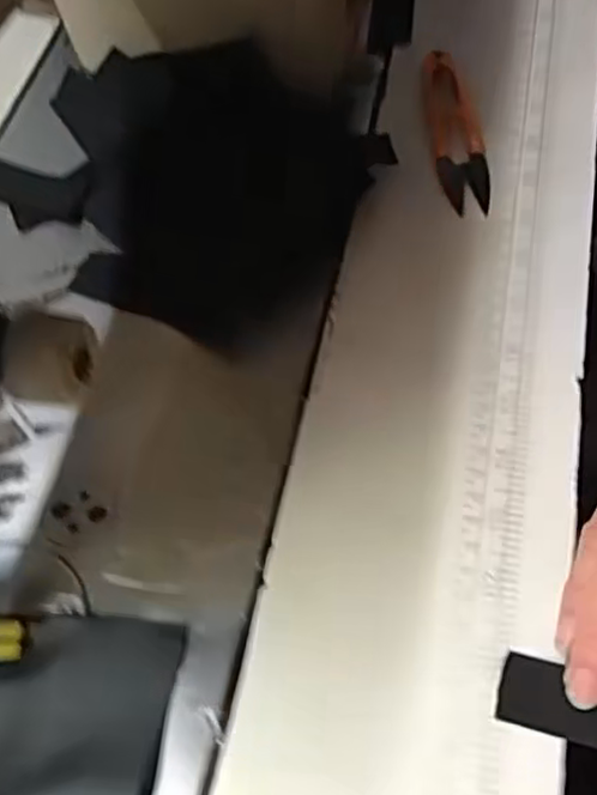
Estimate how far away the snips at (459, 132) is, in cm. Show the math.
Edge pixels: (429, 53), (464, 213)
Actual size ≈ 8.0 cm
Size in pixels = √((464 - 429)² + (213 - 53)²) = 164 px
Focal length ≈ 790 px
Distance = focal length × actual size / size in pixels = 790 × 8.0 / 164 = 38.5 cm
